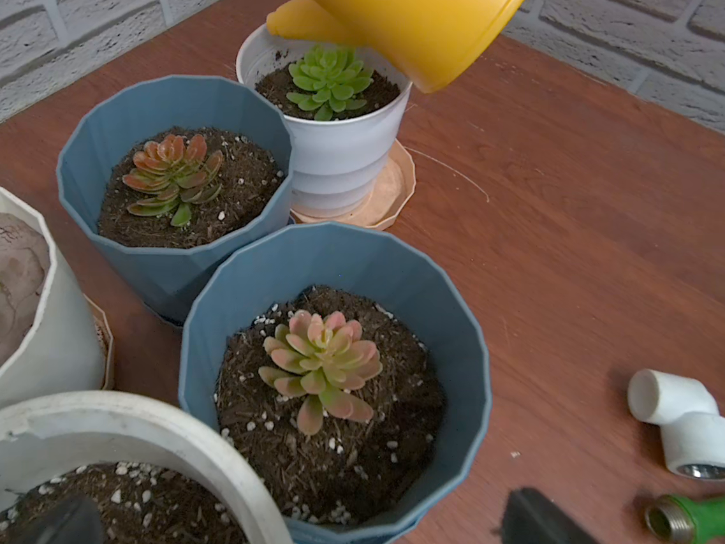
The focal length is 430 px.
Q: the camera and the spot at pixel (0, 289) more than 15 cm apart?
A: yes
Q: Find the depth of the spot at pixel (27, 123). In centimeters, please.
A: 40.0
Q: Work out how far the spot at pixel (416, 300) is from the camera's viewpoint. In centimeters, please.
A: 23.9
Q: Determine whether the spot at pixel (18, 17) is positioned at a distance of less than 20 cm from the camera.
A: no
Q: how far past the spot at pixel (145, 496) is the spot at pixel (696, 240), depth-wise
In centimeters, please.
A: 26.0
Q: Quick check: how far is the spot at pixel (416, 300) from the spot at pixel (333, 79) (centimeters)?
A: 17.0
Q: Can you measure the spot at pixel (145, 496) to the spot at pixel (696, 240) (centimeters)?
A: 48.9
